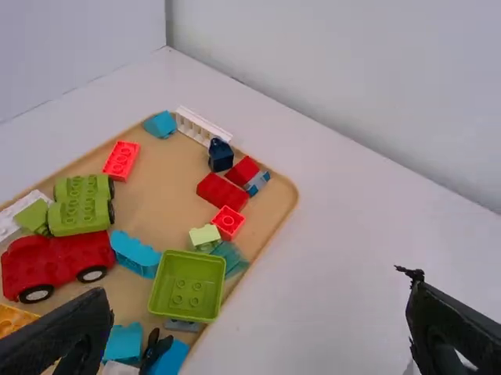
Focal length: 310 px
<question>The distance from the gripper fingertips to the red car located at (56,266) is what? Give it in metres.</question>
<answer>About 0.280 m from the red car located at (56,266).</answer>
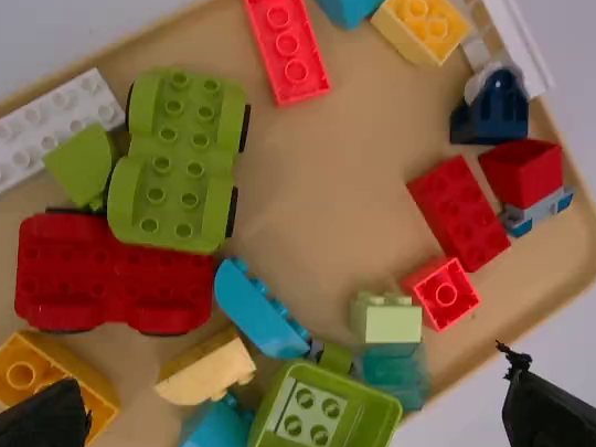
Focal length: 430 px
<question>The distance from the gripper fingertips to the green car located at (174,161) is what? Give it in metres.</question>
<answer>About 0.151 m from the green car located at (174,161).</answer>
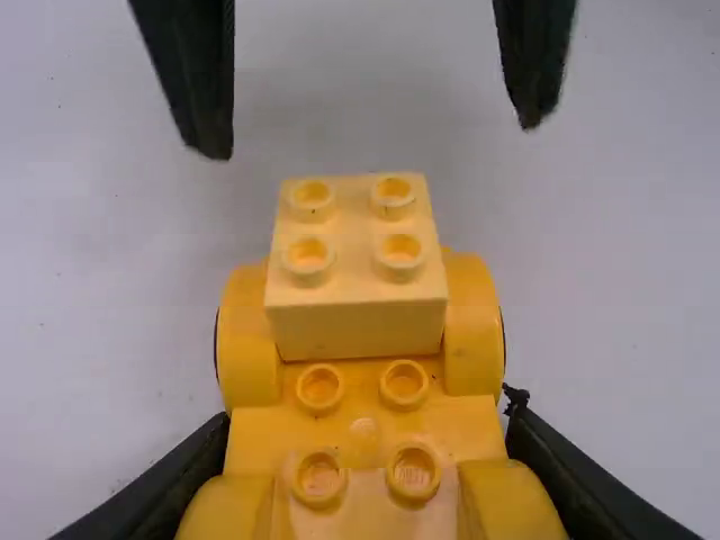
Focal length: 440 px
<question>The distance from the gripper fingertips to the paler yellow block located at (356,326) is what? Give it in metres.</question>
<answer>About 0.030 m from the paler yellow block located at (356,326).</answer>
